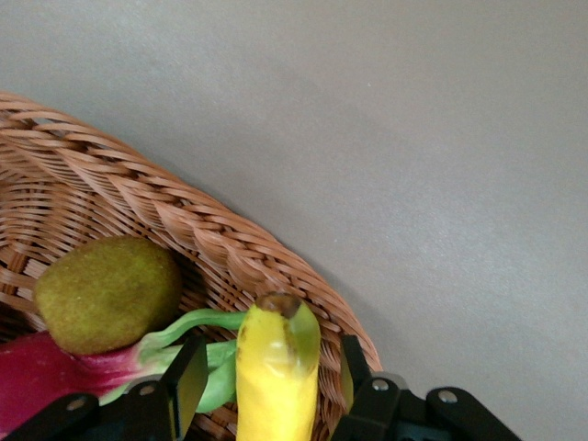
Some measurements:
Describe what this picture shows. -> A robot gripper's black jaws are around a yellow banana in a brown wicker basket that also holds a brownish-green fruit and a pinkish-red vegetable with green stalks, on a plain grey surface.
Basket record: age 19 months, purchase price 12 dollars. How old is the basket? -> 19 months
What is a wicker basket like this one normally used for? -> It is normally used for holding or carrying things such as food.
Would you say the brown-green fruit at pixel 107,292 lies more than 100 millimetres from where the camera is? Yes or no? -> Yes
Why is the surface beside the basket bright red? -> It isn't red; it's grey.
Is the banana at pixel 276,368 in excess of 60 millimetres from the lens? Yes or no? -> Yes
